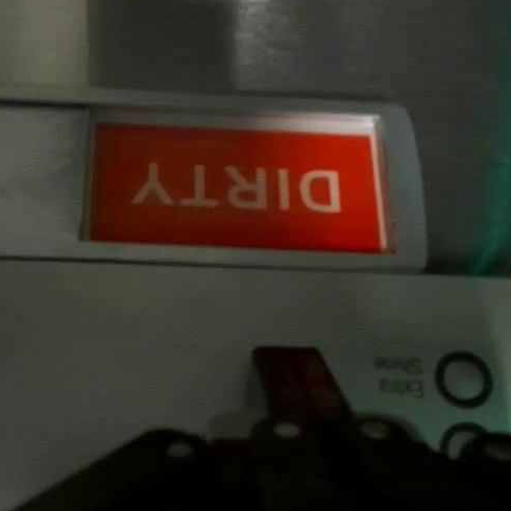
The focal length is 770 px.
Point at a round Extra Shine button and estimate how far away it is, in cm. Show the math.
Location: (464, 379)
Opposite edges: (464, 350), (464, 408)
Apparent span = 408 − 350 = 58 px
Physical span ≈ 1.3 cm
Distance = focal length × physical span / apparent span = 770 × 1.3 / 58 = 17.3 cm
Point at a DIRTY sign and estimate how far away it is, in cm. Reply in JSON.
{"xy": [240, 187], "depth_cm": 19.8}
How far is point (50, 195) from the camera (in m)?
0.19
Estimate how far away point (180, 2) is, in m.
0.23
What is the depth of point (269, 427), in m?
0.13
